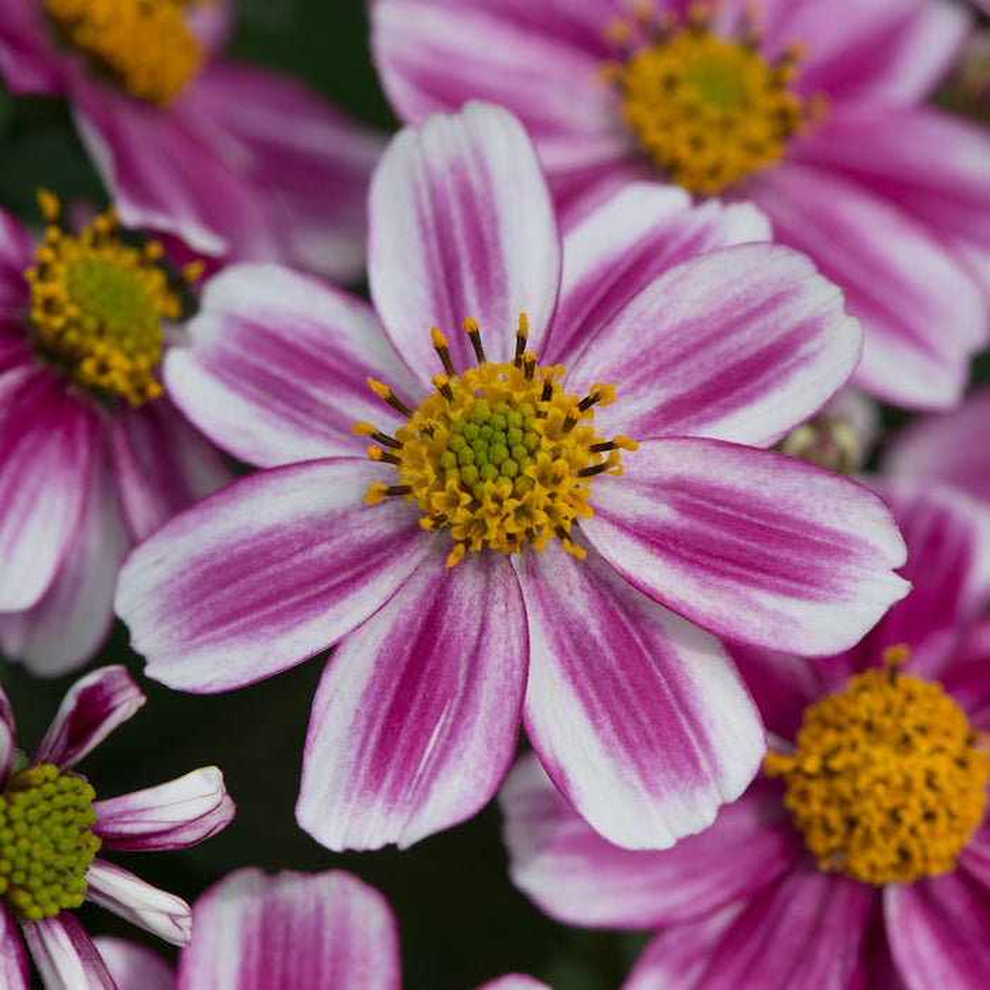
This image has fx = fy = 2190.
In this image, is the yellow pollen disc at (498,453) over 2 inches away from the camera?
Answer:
Yes
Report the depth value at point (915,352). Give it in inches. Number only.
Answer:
5.4
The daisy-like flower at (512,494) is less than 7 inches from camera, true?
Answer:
Yes
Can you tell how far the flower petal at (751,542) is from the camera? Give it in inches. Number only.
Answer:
4.4
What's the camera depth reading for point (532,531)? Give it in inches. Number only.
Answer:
4.6
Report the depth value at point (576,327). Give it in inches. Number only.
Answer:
4.8
